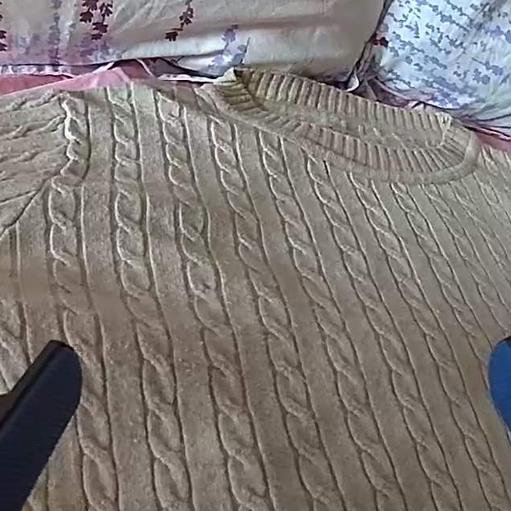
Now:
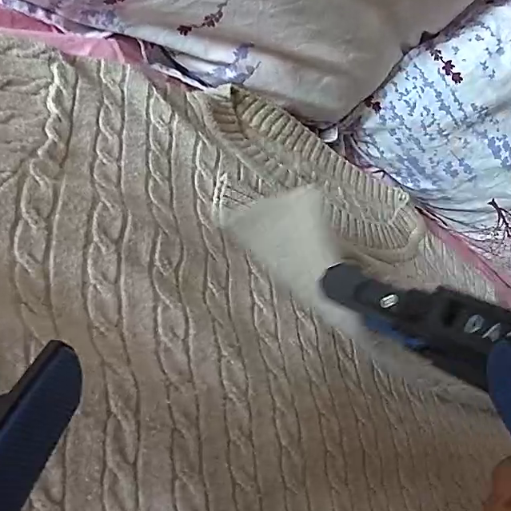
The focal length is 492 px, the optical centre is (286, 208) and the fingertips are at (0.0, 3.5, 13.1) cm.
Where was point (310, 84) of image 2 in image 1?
[305, 41]
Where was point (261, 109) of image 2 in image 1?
[272, 81]
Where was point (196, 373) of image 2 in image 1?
[231, 315]
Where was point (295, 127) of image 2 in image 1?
[312, 86]
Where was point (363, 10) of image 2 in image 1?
out of view
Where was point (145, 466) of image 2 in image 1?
[184, 404]
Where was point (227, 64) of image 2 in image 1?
[221, 51]
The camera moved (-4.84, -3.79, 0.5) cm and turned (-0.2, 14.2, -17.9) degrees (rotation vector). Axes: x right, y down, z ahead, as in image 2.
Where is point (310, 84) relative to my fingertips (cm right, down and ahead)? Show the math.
Same point in image 1: (305, 41)
Lens distortion: small
Corrected for the turn = (305, 41) rotated by (0.2, -14.2, 17.9) degrees = (235, 33)
Shift in x = 235 - 310 = -75 px
Pixels from centre = 235 - 286 = -51 px
Depth = (focal length × move right - pixels from centre × move ahead) / shift = (492 × (-4.84) - (-51) × 0.5) / (-75) = (-2381.28 - (-25.5)) / (-75) = -2355.78 / (-75) = 31.4 cm
Right of the camera ≈ 1.6 cm
Down from the camera ≈ -8.1 cm
From the fingertips = (right, down, depth) - fingertips = (1.6, -8.1, 31.4) - (0.0, 3.5, 13.1) = (1.6, -11.6, 18.3) cm
If I closed now, would that point be between the fingertips? no
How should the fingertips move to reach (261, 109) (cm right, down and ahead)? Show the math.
Same point in image 1: (272, 81)
Lens distortion: small
Corrected for the turn = (272, 81) rotated by (0.2, -14.2, 17.9) degrees = (191, 58)
Shift in x = 191 - 261 = -70 px
Pixels from centre = 191 - 286 = -95 px
Depth = (focal length × move right - pixels from centre × move ahead) / shift = (492 × (-4.84) - (-95) × 0.5) / (-70) = (-2381.28 - (-47.5)) / (-70) = -2333.78 / (-70) = 33.3 cm
Right of the camera = (x - centre x) × depth / focal length = (261 - 286) × 33.3 / 492 = -1.7 cm
Down from the camera = (y - centre y) × depth / focal length = (109 - 208) × 33.3 / 492 = -6.7 cm
From the fingertips = (right, down, depth) - fingertips = (-1.7, -6.7, 33.3) - (0.0, 3.5, 13.1) = (-1.7, -10.2, 20.2) cm
If I closed now, would that point be between the fingertips? no
